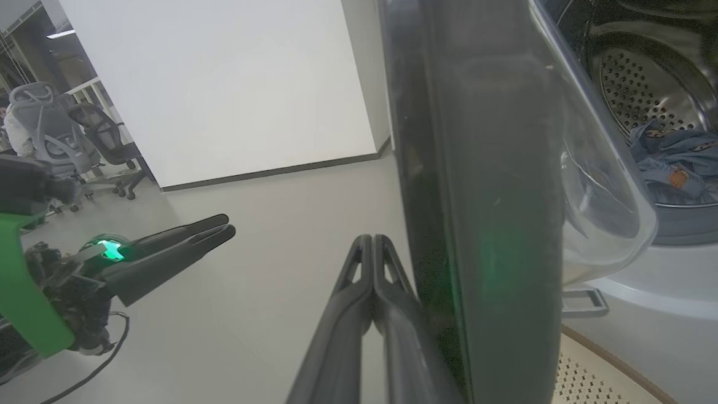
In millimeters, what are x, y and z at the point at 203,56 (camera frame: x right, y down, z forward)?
(-932, -868, 1836)

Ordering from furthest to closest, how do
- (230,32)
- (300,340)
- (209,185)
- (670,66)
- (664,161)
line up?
(209,185) → (230,32) → (300,340) → (670,66) → (664,161)

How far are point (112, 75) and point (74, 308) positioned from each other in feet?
8.442

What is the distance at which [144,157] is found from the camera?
2332 millimetres

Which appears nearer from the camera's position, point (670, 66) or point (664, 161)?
point (664, 161)

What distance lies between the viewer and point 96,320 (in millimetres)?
185

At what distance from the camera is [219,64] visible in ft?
6.027

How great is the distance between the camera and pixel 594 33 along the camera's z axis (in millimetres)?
596

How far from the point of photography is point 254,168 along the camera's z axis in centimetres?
213.3

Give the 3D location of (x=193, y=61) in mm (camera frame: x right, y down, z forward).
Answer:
(-1009, -857, 1867)

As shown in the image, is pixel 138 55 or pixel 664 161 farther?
pixel 138 55

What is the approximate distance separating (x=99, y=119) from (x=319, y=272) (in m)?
2.586

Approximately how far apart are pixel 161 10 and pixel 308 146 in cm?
113.0

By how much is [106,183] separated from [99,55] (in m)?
1.198

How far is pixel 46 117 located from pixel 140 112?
3.298ft

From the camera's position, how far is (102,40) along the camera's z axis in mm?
1941

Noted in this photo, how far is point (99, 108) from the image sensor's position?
2405 mm

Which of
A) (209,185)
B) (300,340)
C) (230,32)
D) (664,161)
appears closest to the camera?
(664,161)

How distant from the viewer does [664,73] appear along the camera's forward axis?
0.534 meters

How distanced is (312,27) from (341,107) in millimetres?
422

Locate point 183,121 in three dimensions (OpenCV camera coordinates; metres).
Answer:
(-1.207, -0.551, 2.088)

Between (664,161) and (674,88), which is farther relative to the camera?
(674,88)

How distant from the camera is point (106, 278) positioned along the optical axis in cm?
18.7
